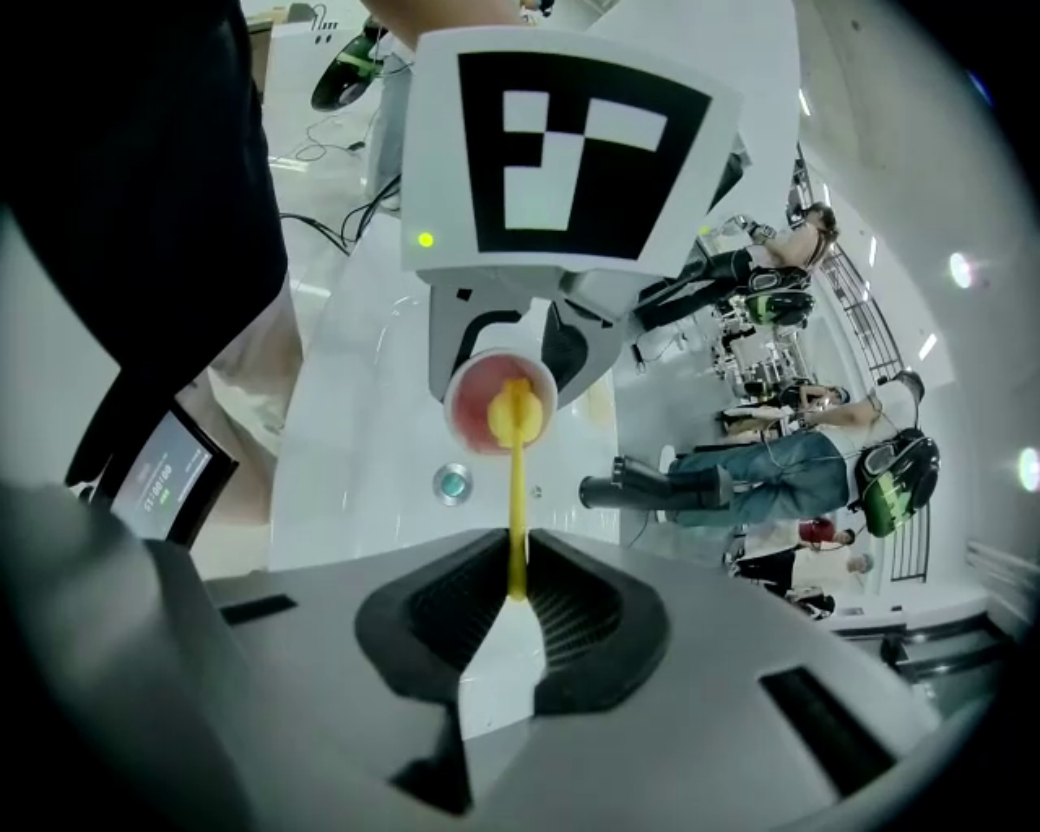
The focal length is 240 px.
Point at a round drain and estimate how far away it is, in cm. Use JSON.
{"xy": [449, 481], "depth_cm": 23.8}
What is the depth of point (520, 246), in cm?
6.4
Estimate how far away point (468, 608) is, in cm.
6.7
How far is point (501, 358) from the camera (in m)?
0.154
